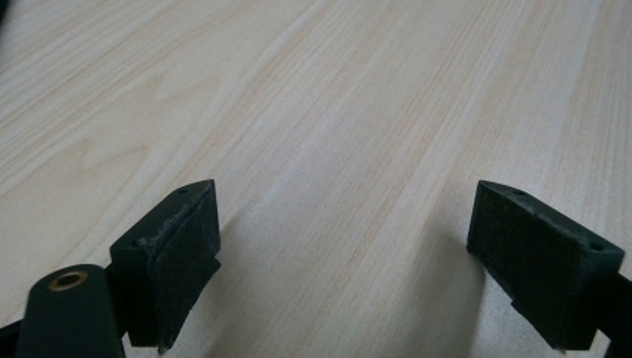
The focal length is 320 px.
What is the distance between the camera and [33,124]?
12.7cm

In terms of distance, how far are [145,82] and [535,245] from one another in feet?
0.489

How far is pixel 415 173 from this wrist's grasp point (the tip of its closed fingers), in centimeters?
2.8

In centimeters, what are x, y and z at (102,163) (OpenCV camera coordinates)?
(-7.9, -0.6, 11.9)

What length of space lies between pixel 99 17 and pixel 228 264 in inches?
5.66

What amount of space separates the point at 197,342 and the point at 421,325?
0.065 m

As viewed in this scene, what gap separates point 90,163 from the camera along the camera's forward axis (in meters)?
0.119

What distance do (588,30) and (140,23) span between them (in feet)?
0.705

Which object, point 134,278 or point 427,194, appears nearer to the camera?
point 134,278

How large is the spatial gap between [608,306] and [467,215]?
5.0 centimetres

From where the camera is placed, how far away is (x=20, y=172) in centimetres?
11.7

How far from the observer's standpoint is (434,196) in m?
0.113

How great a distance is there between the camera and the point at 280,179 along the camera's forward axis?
0.116 m

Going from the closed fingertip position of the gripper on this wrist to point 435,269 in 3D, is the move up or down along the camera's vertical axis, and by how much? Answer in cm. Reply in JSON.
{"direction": "down", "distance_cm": 2.1}

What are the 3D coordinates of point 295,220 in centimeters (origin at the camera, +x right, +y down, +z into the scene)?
(-0.7, 1.4, 10.9)

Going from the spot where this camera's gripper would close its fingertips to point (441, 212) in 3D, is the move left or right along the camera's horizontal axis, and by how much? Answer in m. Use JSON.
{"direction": "right", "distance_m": 0.033}

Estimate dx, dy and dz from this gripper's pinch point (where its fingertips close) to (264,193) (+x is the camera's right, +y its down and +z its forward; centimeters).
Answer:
(-2.8, -0.3, 0.0)

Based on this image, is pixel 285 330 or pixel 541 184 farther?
pixel 541 184

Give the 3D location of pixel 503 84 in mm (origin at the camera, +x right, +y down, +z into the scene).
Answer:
(80, -41, 137)

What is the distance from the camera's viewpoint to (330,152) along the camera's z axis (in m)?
0.121

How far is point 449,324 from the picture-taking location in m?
0.095

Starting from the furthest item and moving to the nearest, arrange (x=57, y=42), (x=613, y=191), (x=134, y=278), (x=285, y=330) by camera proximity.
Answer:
(x=57, y=42) > (x=613, y=191) > (x=285, y=330) > (x=134, y=278)

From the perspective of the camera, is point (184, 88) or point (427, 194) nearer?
point (427, 194)

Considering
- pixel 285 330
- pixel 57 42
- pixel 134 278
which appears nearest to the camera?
pixel 134 278

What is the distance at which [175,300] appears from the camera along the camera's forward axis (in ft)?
0.222

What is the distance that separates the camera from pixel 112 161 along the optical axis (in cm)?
11.9
